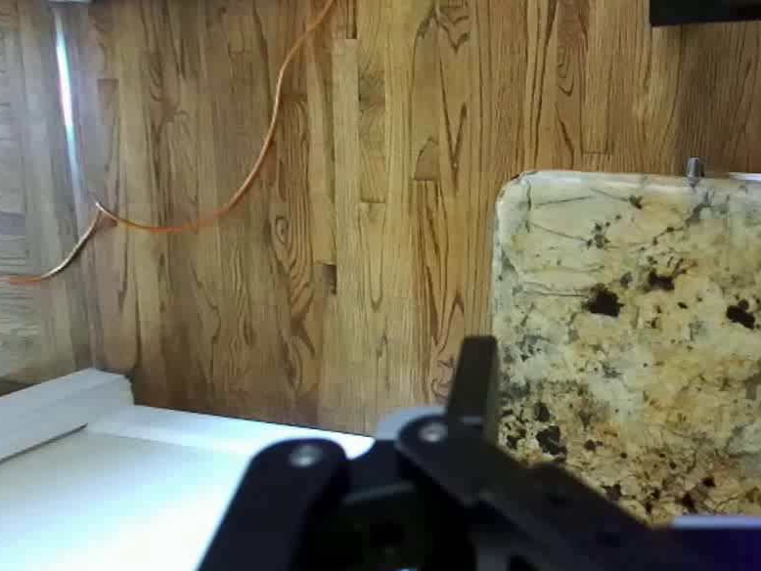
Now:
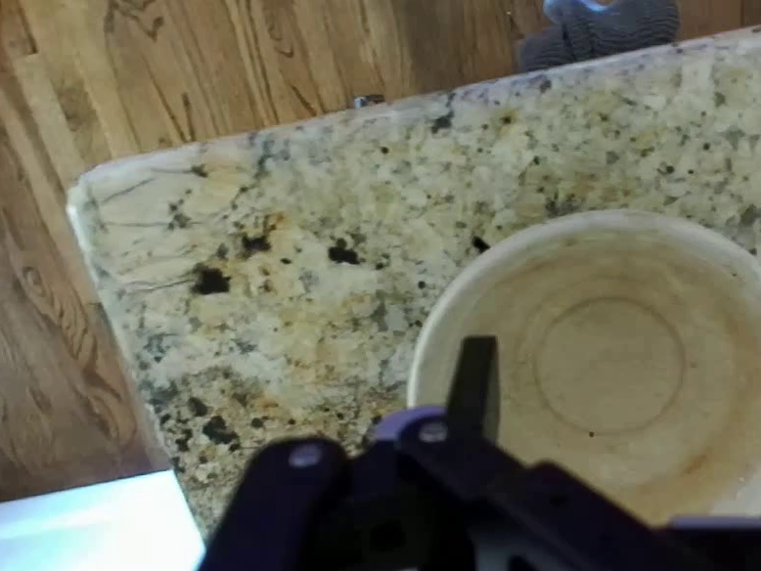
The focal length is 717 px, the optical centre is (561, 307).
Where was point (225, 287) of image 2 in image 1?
[614, 312]
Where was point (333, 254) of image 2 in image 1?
[730, 312]
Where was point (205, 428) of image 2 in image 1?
[539, 434]
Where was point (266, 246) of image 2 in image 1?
[669, 287]
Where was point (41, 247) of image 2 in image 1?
[298, 202]
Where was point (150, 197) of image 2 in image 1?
[581, 212]
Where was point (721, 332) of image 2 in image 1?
out of view
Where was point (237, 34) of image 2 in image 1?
[528, 63]
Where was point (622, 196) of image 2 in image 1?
out of view
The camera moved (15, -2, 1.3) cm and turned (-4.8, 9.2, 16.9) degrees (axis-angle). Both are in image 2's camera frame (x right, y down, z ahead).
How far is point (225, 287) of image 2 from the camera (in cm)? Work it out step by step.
In image 1: (614, 312)
Lens distortion: small
Corrected for the turn = (614, 312) rotated by (4.8, -9.2, -16.9) degrees = (491, 254)
Shift in x = 491 - 225 = 266 px
Pixels from centre = 491 - 561 = -70 px
Depth = (focal length · move right - pixels from centre · move ahead) / shift = (717 · 15 - (-70) · 1.3) / 266 = (10755 - (-91)) / 266 = 10846 / 266 = 40.8 cm
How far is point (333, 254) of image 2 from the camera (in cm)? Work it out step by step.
In image 1: (730, 312)
Lens distortion: small
Corrected for the turn = (730, 312) rotated by (4.8, -9.2, -16.9) degrees = (600, 221)
Shift in x = 600 - 333 = 267 px
Pixels from centre = 600 - 561 = 39 px
Depth = (focal length · move right - pixels from centre · move ahead) / shift = (717 · 15 - 39 · 1.3) / 267 = (10755 - 50.7) / 267 = 10704.3 / 267 = 40.1 cm
